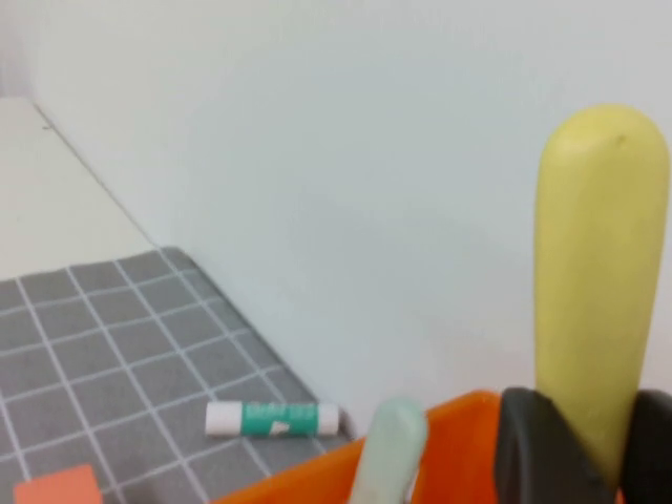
The camera is separated from the surface at (24, 368) by 16.4 in.
The direct distance between the surface at (24, 368) and the surface at (83, 170) works out to 14.3 in.
From the viewpoint of this photo, the surface at (55, 102) is 30.9 in away.
The camera is separated from the surface at (322, 129) by 14.2 in.
In camera coordinates, the surface at (353, 53) has a depth of 12.8 in.
